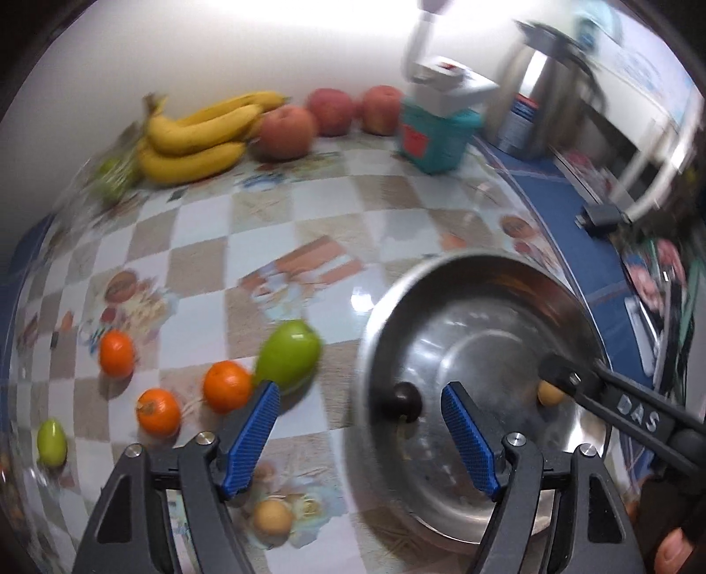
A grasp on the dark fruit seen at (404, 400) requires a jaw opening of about 3cm.
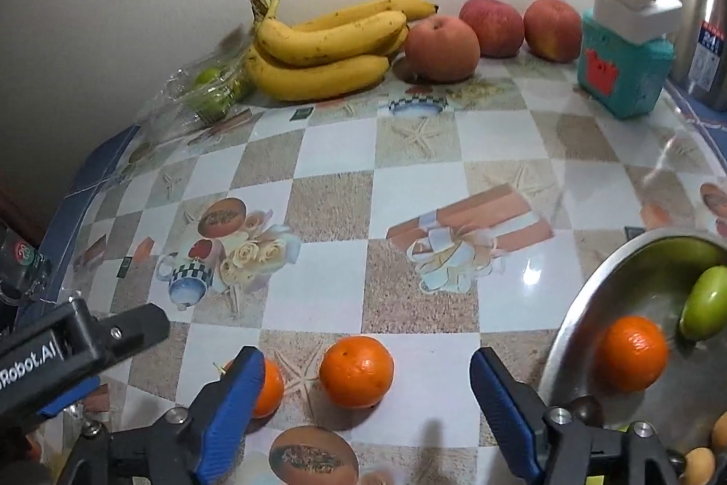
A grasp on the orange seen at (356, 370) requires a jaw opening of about 4cm.
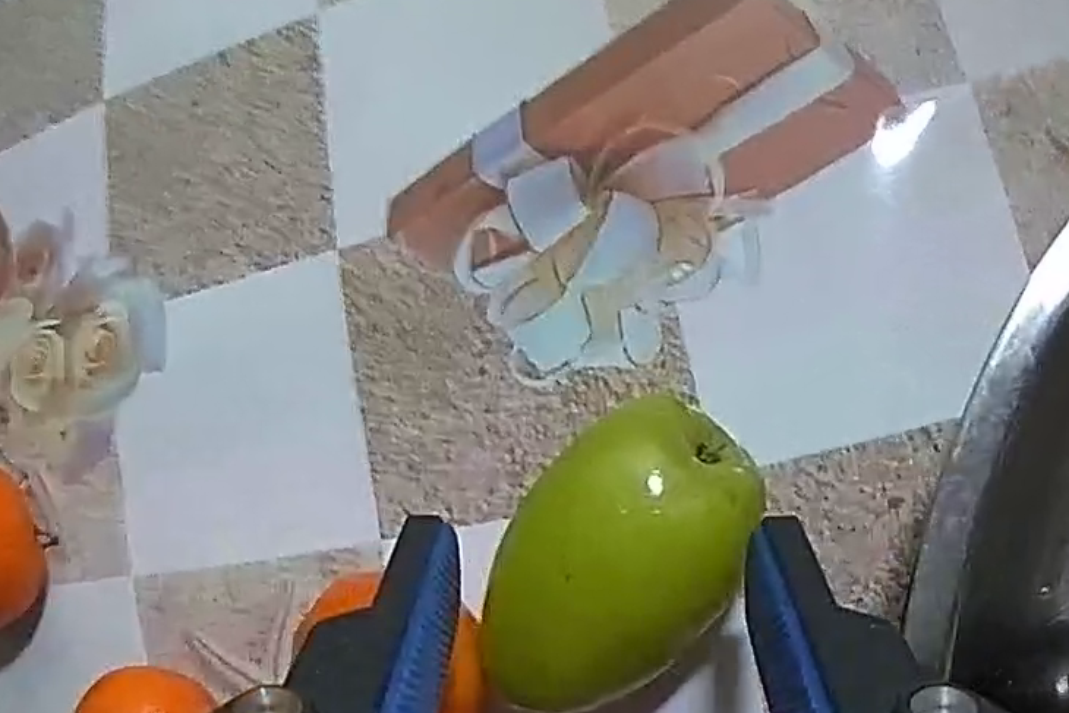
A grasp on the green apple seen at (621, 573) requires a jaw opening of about 4cm.
